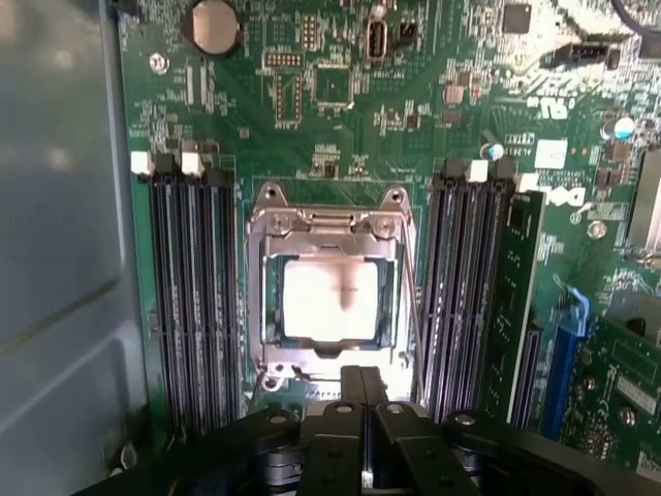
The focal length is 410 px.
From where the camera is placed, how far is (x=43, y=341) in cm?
13.3

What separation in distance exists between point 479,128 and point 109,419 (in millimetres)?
207

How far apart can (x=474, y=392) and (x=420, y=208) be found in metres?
0.096

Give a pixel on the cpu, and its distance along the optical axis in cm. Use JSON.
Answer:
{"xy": [328, 300], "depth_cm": 18.5}

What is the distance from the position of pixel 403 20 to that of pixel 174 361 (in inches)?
7.34

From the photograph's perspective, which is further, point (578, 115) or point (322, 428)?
point (578, 115)

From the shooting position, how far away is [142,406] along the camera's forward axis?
20.6 cm

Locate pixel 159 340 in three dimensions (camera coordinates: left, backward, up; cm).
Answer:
(8.3, -19.8, -4.3)

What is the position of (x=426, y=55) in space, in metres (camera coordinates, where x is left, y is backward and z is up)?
(-0.040, -0.167, 0.082)

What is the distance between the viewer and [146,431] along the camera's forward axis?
0.207 metres

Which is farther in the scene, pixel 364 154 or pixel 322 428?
pixel 364 154

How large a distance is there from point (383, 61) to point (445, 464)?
5.91 inches

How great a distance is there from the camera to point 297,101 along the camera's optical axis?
0.565ft

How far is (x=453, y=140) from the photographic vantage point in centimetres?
17.5

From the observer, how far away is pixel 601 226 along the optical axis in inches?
7.20

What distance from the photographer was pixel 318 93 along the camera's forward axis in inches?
6.75

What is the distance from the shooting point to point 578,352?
0.185m

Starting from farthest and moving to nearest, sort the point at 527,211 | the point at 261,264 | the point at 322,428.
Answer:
the point at 261,264 > the point at 527,211 > the point at 322,428
